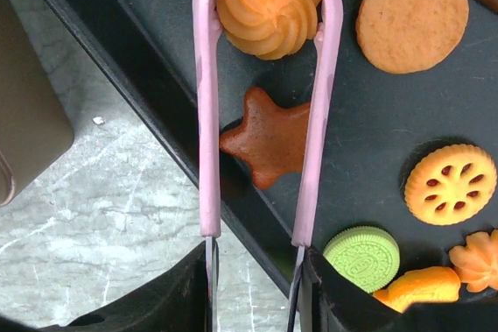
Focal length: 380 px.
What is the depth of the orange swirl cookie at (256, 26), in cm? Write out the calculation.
Actual span ~ 3.3 cm
Edge pixels: (223, 26), (317, 26)
Span in pixels = 317 - 223 = 94 px
Depth = focal length * actual span / span in pixels = 380 * 3.3 / 94 = 13.3 cm
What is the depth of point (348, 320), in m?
0.072
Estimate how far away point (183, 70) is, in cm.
16.7
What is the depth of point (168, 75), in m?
0.165
